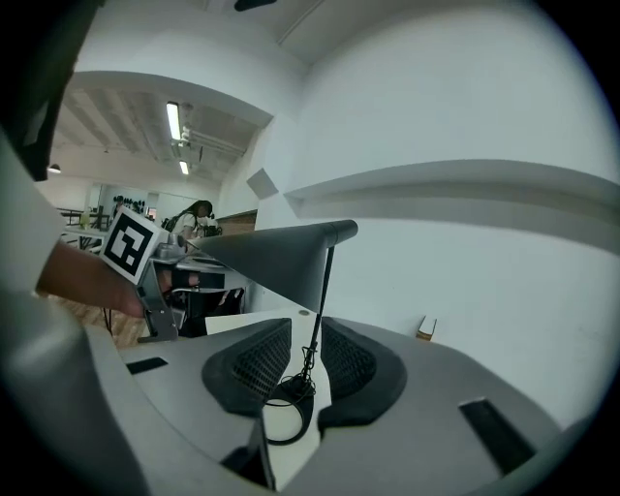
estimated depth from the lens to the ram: No ram visible.
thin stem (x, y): x=316, y=329
